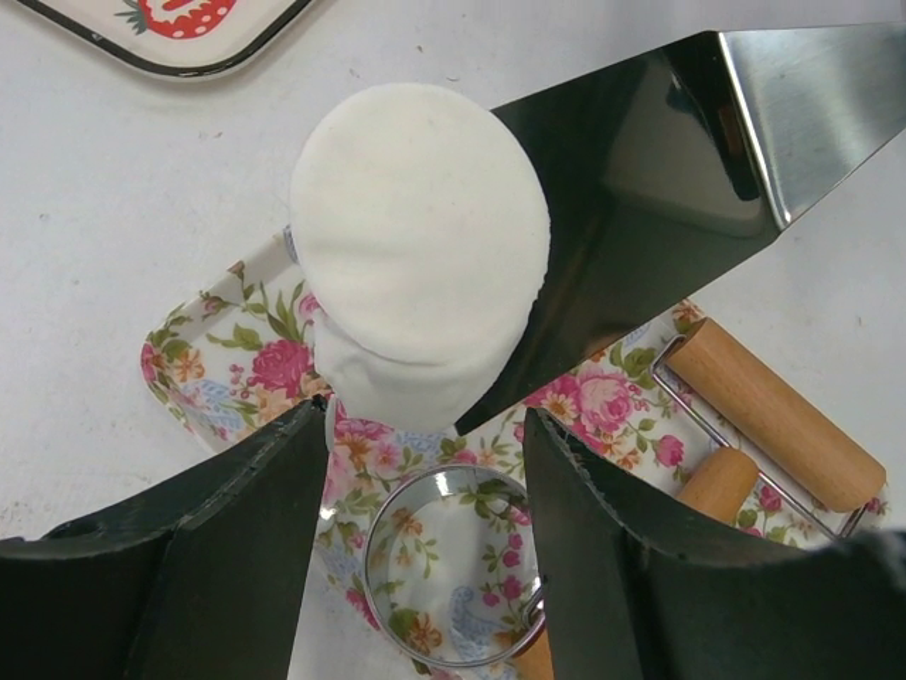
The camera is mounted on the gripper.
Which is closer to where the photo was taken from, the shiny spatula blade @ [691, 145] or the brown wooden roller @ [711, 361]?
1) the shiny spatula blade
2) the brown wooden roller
1
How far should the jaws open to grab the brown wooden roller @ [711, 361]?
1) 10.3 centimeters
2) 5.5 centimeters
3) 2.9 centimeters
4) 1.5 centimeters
3
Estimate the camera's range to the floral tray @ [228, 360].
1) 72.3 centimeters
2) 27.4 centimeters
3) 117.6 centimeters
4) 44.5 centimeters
2
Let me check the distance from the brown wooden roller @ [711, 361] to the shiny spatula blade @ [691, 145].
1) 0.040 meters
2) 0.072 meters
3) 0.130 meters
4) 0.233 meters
3
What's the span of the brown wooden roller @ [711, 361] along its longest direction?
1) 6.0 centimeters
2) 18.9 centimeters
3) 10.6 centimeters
3
